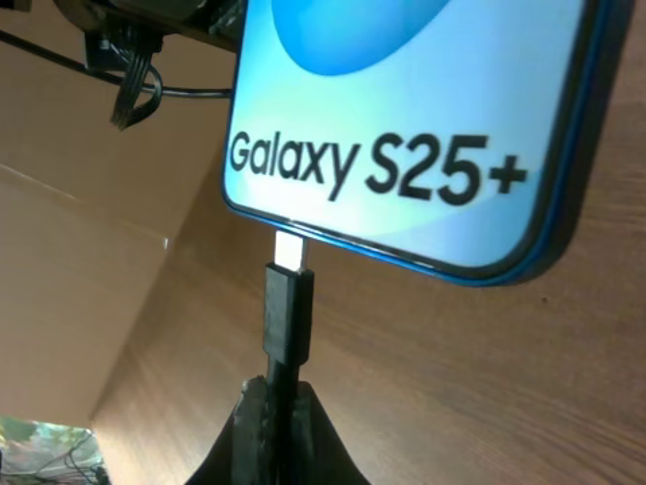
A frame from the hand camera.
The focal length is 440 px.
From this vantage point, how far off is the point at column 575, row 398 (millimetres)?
308
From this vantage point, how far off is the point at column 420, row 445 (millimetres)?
366
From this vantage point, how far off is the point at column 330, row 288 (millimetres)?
508
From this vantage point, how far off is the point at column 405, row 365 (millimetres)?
403
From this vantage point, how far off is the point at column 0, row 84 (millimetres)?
652
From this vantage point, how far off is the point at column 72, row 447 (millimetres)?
2025
